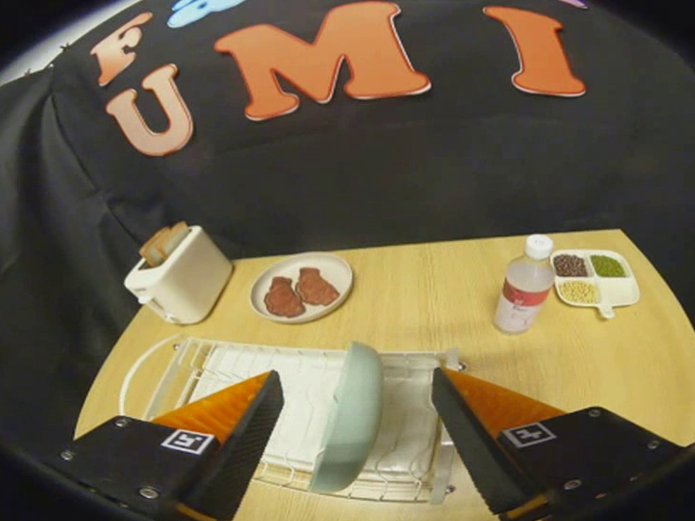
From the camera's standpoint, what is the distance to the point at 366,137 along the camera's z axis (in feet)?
1.71

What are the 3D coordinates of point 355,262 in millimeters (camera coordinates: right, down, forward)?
(15, 4, 618)

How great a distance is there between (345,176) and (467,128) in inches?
10.07

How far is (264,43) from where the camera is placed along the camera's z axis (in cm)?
40.1

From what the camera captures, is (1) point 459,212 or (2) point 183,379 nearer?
(2) point 183,379

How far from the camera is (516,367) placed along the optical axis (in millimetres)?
338

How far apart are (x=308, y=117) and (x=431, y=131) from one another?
22.2 cm

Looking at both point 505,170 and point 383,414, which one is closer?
point 383,414

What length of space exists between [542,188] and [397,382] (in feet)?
1.59

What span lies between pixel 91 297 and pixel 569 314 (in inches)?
49.97

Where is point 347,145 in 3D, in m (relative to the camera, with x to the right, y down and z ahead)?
(0.000, -0.245, 0.539)

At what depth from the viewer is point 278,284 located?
594 mm

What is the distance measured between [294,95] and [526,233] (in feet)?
1.82

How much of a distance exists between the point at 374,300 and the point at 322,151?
33.1 centimetres

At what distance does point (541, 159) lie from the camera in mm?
465

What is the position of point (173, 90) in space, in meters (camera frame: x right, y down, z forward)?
(-0.366, -0.419, 0.486)

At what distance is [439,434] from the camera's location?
0.947ft

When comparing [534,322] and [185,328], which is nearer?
[534,322]

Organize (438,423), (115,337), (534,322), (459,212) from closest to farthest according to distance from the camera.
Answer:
(438,423) < (534,322) < (459,212) < (115,337)

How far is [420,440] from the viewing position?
11.38 inches

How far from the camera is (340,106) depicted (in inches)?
19.06

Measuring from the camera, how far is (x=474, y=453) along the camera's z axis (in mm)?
80

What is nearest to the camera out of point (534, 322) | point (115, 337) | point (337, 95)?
point (534, 322)
